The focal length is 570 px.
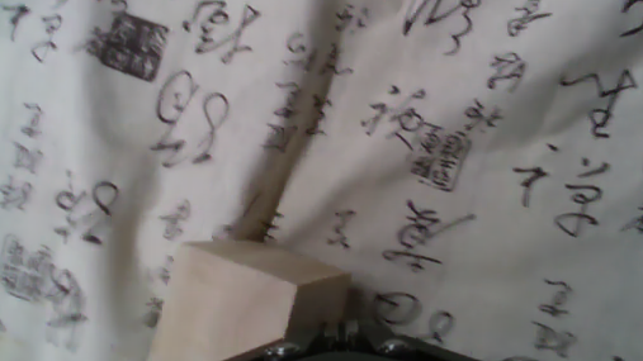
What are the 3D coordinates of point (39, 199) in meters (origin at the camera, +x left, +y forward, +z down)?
(0.150, 0.316, 0.010)

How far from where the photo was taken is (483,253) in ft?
0.906

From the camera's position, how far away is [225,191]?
29.9 cm

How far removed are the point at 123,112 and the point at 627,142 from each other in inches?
10.00

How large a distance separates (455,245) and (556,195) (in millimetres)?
53

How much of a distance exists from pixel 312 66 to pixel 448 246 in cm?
11.3

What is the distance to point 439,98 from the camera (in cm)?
28.0

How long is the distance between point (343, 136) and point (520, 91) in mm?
89

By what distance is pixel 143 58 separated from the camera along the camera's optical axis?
0.308m

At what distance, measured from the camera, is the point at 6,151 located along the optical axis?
320mm

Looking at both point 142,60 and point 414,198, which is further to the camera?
point 142,60

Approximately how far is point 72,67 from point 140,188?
7.5cm

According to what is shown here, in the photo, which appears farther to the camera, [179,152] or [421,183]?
[179,152]

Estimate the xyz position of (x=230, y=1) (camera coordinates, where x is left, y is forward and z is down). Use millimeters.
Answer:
(47, 300, -93)

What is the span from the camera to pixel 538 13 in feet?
0.887

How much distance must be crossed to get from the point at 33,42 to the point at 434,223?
0.235m

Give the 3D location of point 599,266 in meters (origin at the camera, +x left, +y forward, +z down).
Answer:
(-0.132, 0.268, 0.041)

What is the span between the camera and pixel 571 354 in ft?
0.881

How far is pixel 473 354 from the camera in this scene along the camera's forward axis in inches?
10.82

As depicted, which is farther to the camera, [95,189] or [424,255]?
[95,189]

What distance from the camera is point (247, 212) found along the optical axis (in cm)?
29.6
